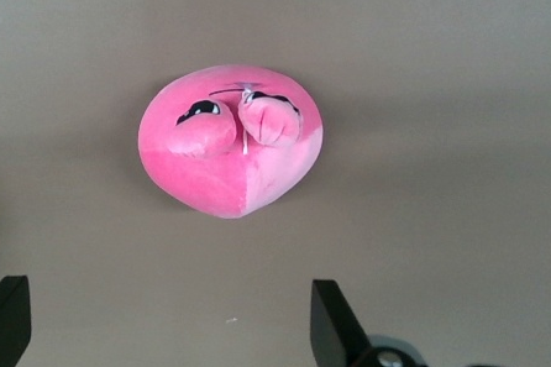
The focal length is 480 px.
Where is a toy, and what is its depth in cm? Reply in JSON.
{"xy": [230, 135], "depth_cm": 38.6}
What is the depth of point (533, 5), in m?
0.53
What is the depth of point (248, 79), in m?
0.45
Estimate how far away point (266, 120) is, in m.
0.39
